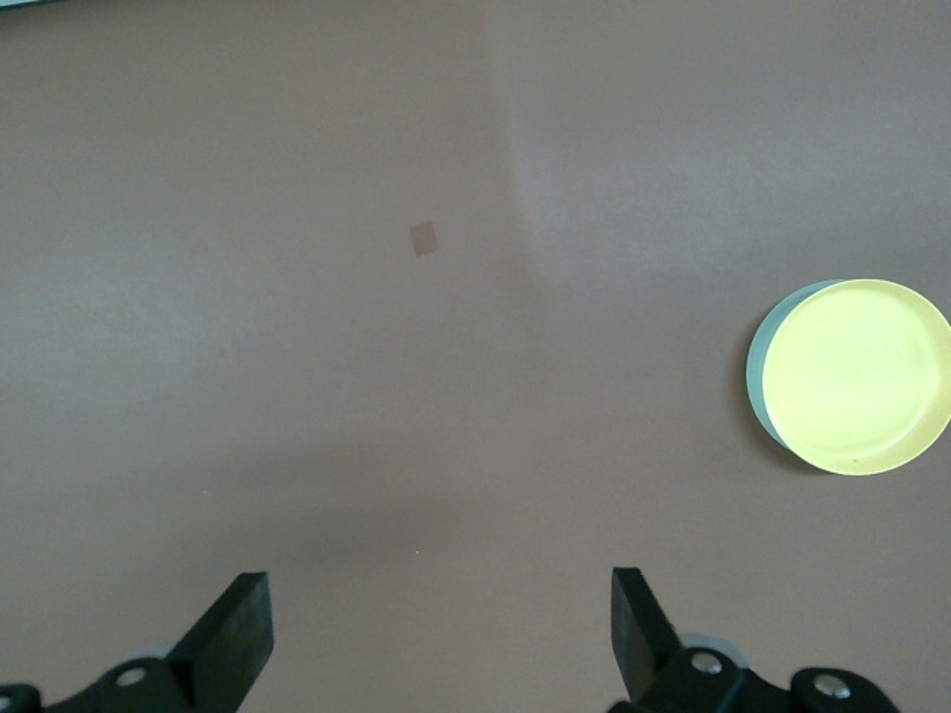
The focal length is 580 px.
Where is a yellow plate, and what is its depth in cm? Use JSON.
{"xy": [856, 367], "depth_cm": 56.2}
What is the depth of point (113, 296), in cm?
57.7
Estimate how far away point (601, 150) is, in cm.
55.7
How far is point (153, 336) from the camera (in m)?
0.580
